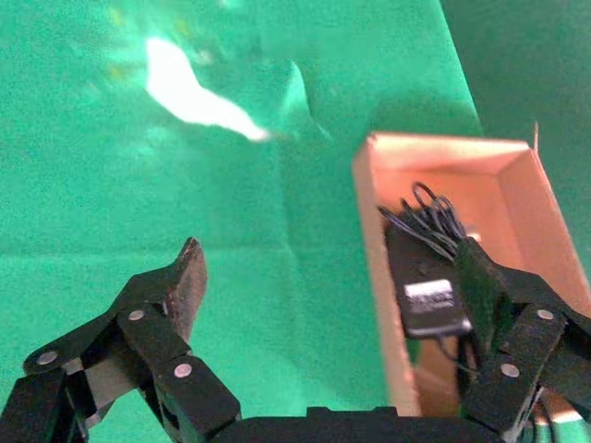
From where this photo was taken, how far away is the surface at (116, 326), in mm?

103 mm

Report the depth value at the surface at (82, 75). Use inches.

14.8 in

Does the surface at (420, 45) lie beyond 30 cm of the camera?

yes

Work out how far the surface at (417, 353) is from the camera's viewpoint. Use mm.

339 mm

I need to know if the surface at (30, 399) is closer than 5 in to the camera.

yes

